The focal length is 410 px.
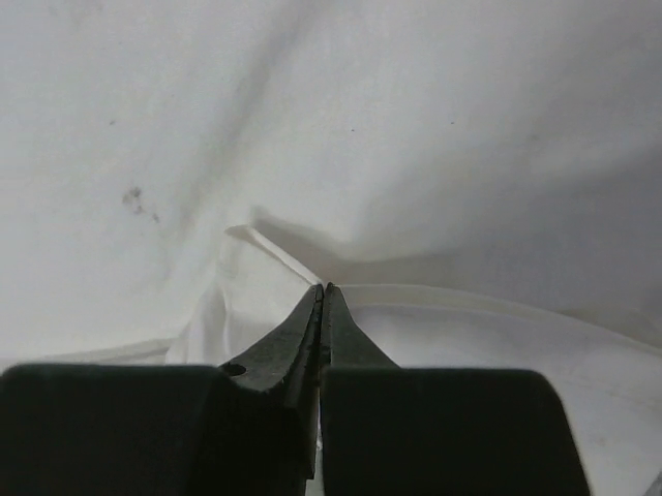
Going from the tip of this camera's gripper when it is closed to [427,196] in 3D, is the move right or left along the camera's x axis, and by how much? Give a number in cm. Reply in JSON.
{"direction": "right", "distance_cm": 3.8}

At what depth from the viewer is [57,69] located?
0.172 m

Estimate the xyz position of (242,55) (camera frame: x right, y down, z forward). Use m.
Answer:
(-0.036, -0.070, 0.149)

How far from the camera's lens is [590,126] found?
0.127 meters

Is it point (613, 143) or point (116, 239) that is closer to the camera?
point (613, 143)

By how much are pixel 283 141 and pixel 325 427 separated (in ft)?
0.455

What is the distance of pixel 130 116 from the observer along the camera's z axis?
0.171m

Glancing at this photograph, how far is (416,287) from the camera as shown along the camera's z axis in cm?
16.2

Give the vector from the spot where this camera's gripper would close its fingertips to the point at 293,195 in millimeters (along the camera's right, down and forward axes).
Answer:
(-13, -39, 16)

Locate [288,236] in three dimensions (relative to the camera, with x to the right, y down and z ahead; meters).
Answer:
(-0.022, -0.004, 0.173)

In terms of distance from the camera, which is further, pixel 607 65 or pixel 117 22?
pixel 117 22

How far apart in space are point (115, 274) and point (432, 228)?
0.533ft

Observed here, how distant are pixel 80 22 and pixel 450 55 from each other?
146 mm

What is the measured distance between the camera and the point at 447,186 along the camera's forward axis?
5.77 inches

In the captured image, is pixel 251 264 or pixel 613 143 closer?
pixel 613 143

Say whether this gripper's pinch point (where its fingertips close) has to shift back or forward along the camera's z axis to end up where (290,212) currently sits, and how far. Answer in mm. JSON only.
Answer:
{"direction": "forward", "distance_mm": 19}

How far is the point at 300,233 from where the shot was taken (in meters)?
0.170

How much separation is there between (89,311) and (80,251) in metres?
0.038

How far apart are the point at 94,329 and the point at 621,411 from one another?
260mm

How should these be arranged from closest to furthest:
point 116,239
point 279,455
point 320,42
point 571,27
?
point 279,455 < point 571,27 < point 320,42 < point 116,239

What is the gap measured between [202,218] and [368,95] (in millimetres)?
91

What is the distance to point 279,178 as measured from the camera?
163mm

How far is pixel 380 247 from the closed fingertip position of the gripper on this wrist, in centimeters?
3.1

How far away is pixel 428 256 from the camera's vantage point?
0.159 metres

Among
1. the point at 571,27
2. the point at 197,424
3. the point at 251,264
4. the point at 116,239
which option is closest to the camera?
the point at 197,424

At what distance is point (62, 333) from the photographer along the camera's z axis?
0.789ft

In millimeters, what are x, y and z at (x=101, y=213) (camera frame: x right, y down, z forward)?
(-115, -16, 196)
